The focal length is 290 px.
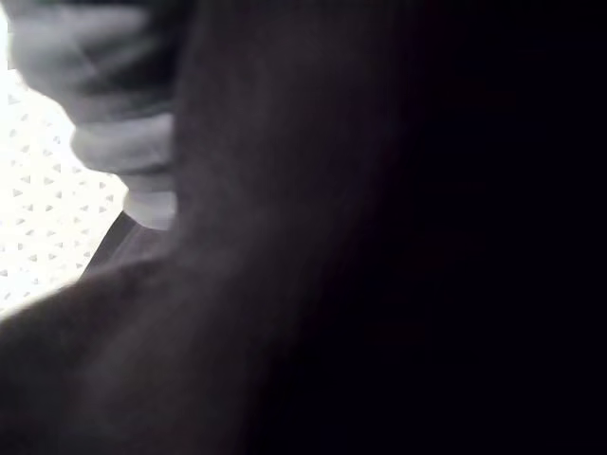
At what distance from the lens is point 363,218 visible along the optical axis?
0.055 m

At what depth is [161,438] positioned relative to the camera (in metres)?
0.063

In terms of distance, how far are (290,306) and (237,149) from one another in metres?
0.032

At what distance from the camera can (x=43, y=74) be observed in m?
0.068

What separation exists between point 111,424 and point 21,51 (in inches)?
3.75

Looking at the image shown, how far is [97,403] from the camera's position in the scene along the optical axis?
0.210 ft

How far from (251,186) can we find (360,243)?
0.94 inches

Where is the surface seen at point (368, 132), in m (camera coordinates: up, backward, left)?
(0.020, -0.054, -0.014)

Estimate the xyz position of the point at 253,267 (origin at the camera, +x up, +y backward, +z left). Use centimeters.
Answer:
(-0.5, -5.2, 0.8)

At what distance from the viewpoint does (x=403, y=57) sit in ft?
0.170

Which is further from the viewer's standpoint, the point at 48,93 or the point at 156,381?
the point at 48,93

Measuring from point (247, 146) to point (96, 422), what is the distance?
0.068m

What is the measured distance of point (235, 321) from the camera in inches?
1.98

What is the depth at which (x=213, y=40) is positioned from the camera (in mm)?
52

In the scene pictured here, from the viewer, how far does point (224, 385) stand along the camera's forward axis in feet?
0.163

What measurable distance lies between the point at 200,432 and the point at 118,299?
0.037m

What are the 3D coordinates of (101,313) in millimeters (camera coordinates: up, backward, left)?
(-14, -53, 36)

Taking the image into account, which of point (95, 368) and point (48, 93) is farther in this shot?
point (48, 93)

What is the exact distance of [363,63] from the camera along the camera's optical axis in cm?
5.1
